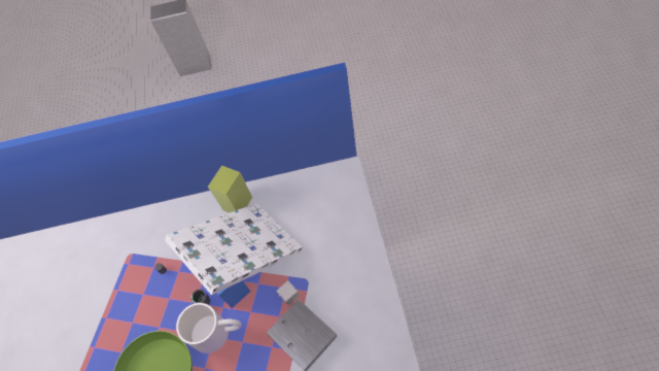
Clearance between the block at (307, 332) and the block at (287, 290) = 0.9 centimetres
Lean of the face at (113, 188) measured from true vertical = 0°
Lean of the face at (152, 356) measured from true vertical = 90°
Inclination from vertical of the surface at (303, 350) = 90°
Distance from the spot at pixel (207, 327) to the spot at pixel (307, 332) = 20.4 centimetres
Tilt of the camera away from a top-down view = 31°
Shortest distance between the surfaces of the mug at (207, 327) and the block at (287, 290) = 9.0 centimetres
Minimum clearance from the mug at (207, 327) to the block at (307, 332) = 4.9 centimetres
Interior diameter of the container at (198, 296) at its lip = 2.5 centimetres
